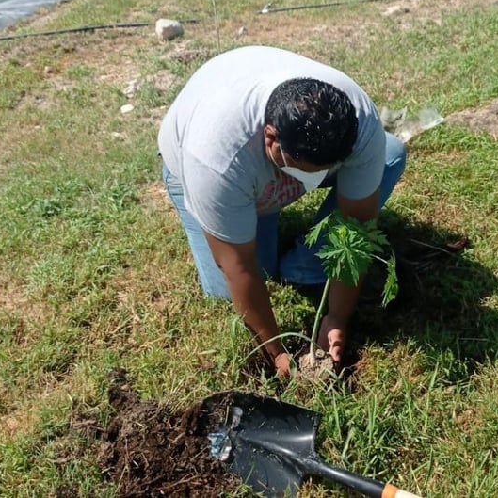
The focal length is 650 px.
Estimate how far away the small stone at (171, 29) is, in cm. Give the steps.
Endpoints: (155, 30), (184, 30)
True size ≈ 28.9 cm
Apparent size = 184 - 155 = 29 px
Distance from the camera = focal length × true size / apparent size = 650 × 28.9 / 29 = 647.8 cm
